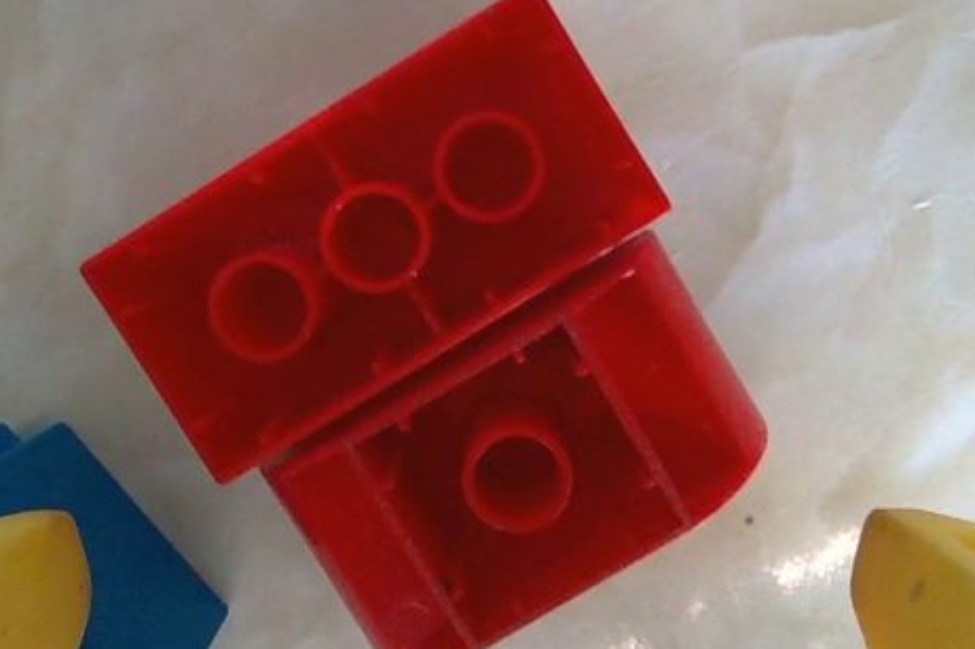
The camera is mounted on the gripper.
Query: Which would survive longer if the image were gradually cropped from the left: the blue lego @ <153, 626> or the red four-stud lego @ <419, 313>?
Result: the red four-stud lego
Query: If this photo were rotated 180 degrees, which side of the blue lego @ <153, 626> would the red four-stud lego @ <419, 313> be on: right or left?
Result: left
